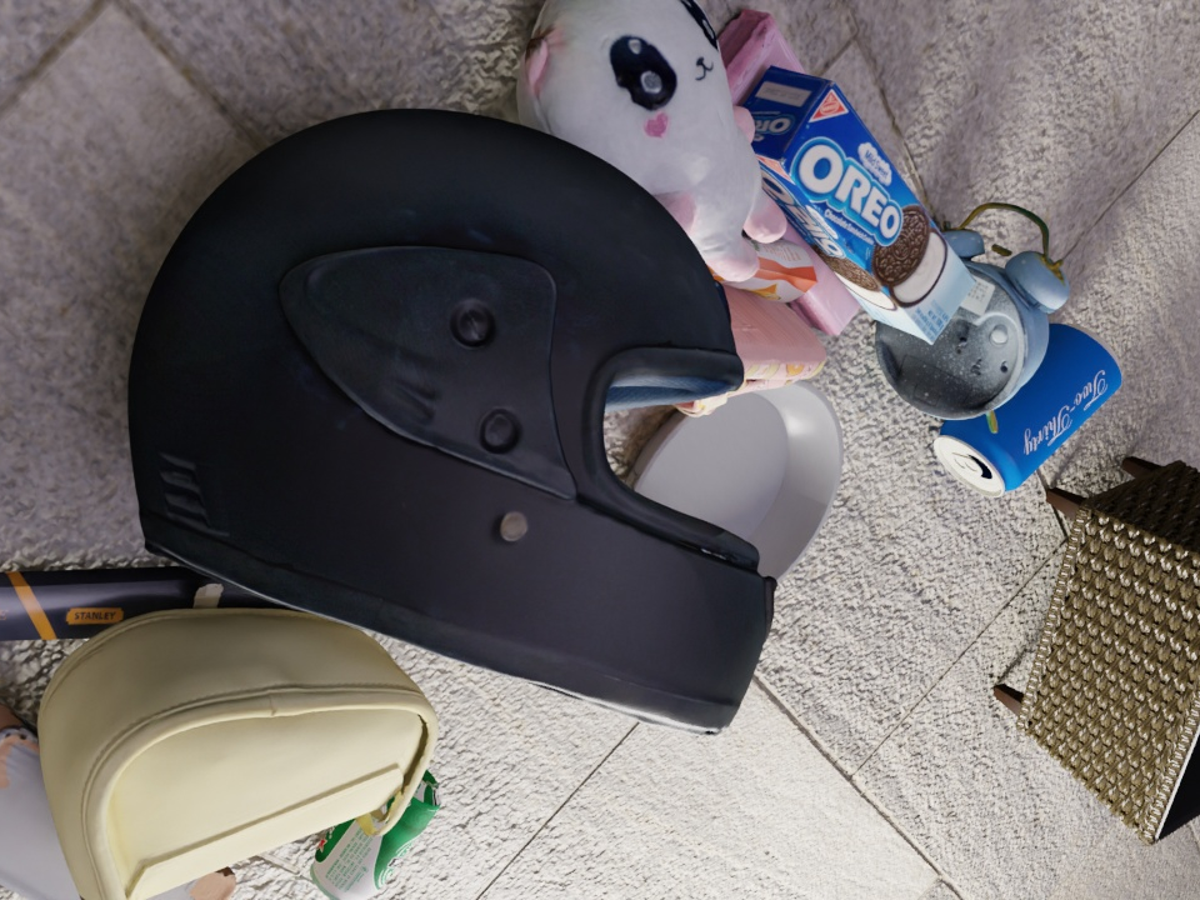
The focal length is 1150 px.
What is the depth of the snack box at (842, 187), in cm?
72.2
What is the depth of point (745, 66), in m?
0.731
